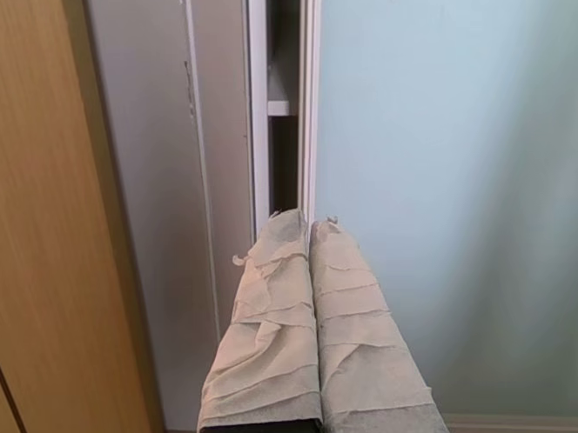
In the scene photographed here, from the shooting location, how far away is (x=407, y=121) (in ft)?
2.03

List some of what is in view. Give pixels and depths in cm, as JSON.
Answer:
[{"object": "white shelf", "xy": [279, 108], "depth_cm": 58.9}]

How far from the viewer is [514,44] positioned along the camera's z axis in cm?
57.9

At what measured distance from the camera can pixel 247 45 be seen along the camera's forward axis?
549mm

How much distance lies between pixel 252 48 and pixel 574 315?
0.54 m

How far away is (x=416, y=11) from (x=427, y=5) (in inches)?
0.44

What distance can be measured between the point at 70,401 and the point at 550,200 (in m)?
0.60

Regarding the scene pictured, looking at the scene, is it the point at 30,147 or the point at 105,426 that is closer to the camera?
the point at 30,147

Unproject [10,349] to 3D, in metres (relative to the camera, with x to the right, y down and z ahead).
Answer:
(-0.295, 0.140, 0.567)

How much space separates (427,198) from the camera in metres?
0.67

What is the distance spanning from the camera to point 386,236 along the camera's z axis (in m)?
0.69

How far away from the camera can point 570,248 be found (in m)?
0.70

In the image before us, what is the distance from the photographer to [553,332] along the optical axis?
2.535ft

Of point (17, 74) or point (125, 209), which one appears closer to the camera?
point (17, 74)

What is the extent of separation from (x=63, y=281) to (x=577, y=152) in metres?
0.56

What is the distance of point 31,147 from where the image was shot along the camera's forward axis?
45.5cm

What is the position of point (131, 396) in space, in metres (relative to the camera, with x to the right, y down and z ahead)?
(-0.177, 0.203, 0.612)
